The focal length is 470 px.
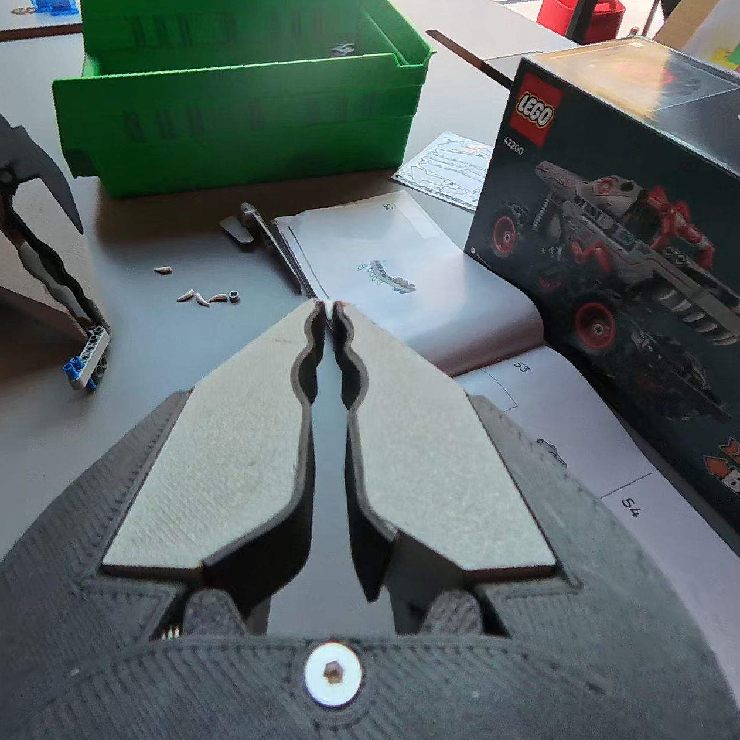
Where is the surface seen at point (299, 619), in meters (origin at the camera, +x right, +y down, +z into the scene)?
(-0.033, 0.111, 0.214)

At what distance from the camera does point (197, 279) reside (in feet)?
1.102

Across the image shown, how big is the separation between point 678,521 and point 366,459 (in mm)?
243

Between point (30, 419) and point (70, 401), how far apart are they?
22 mm

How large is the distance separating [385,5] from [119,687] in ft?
1.745

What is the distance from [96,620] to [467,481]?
0.056m

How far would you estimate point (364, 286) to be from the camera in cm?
33.1

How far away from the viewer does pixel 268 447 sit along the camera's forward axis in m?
0.083

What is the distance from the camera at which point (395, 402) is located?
9.5 centimetres

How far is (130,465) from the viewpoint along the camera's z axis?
0.077 m

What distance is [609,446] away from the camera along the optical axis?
279 mm

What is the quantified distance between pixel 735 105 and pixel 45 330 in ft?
1.339

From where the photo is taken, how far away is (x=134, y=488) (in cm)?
7.3

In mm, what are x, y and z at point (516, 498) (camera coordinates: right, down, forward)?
(22, 20, 78)

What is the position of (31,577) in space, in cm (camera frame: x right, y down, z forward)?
(-4.5, 2.7, 6.0)

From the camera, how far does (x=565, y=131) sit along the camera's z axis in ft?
0.833

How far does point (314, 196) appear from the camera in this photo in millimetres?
407
